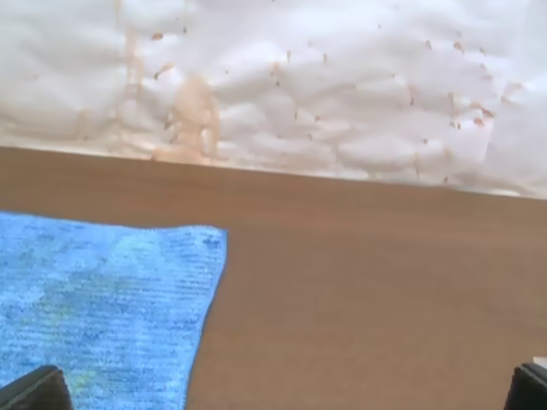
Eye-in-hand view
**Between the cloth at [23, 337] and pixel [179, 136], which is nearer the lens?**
the cloth at [23, 337]

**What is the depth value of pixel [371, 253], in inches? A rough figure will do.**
18 inches

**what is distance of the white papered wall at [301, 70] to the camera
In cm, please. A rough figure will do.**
57 centimeters

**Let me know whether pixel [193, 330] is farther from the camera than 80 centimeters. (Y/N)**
N

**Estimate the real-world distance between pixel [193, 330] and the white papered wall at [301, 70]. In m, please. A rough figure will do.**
0.36 meters

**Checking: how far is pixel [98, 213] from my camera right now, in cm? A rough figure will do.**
49 centimeters

